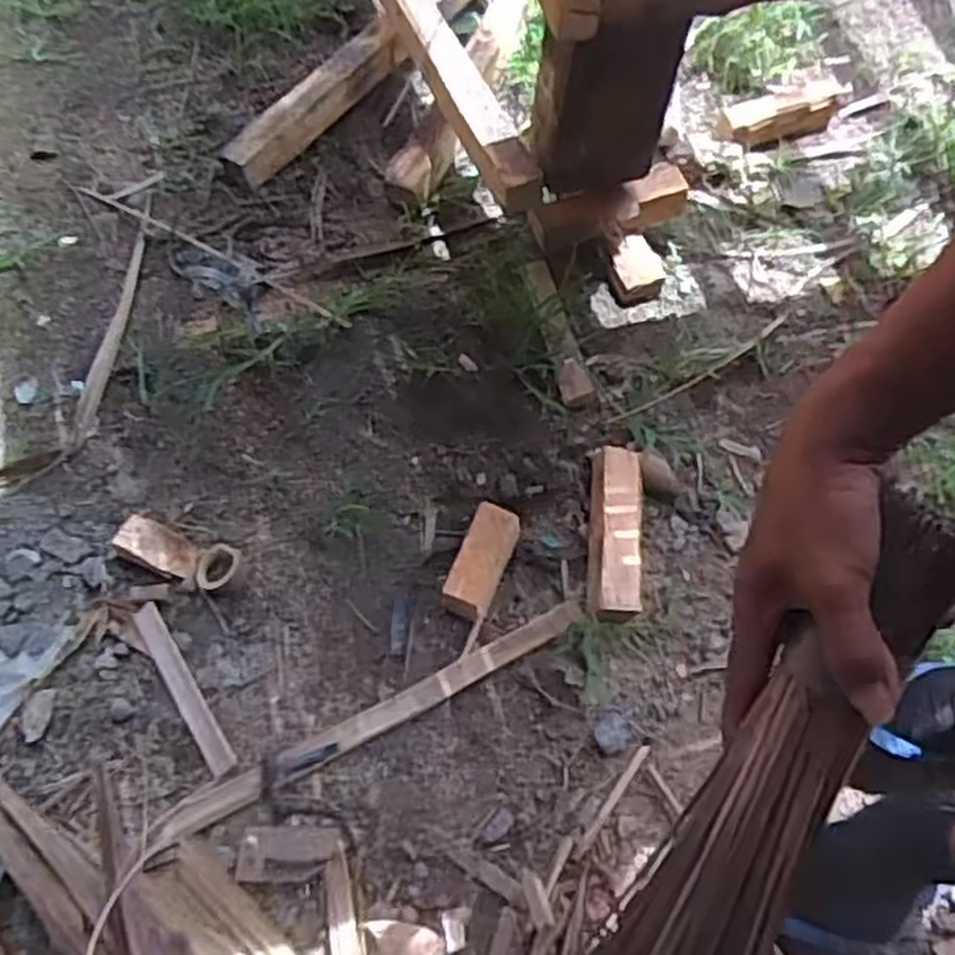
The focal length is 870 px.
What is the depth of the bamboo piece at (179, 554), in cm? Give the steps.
Opposite edges: (114, 534), (246, 580)
Actual span ≈ 14.1 cm
Span in the image = √((246 - 114)² + (580 - 534)²) = 140 px
Distance = focal length × actual span / span in the image = 870 × 14.1 / 140 = 87.6 cm
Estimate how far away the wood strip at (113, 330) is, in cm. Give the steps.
Opposite edges: (147, 211), (76, 450)
Actual span ≈ 29.7 cm
Span in the image = √((147 - 76)² + (450 - 211)²) = 249 px
Distance = focal length × actual span / span in the image = 870 × 29.7 / 249 = 103.8 cm
